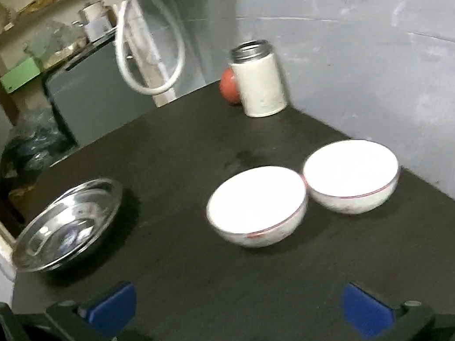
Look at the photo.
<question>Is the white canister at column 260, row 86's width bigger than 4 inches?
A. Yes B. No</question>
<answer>B.</answer>
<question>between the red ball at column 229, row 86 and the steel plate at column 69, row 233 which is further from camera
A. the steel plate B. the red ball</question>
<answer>B.</answer>
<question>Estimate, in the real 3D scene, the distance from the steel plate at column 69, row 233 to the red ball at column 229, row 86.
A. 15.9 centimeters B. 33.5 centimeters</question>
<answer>B.</answer>
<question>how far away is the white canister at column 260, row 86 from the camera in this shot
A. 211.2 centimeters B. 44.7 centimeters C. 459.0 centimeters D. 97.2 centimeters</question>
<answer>B.</answer>
